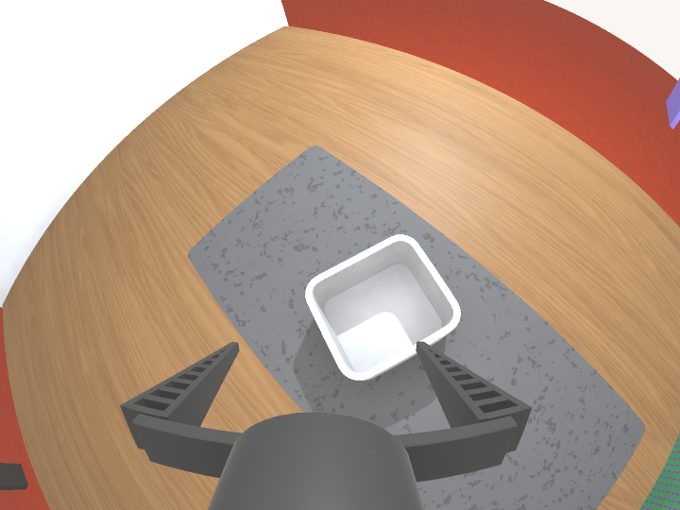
How far back from the lens is pixel (404,40)?
Looks like 162.3 centimeters.
How far back from the lens is the bin located at (382,307)?
29.6 centimeters, roughly.
Which is farther away in this picture, pixel (200,354) or pixel (362,182)?
Farther: pixel (362,182)
How much distance lies between pixel (362,182) and pixel (50,313), point to point?
Around 64.6 centimeters.
distance camera pixel (273,391)
About 27.8 centimeters.
Depth to pixel (50,313), please.
Maybe 37.6 centimeters.
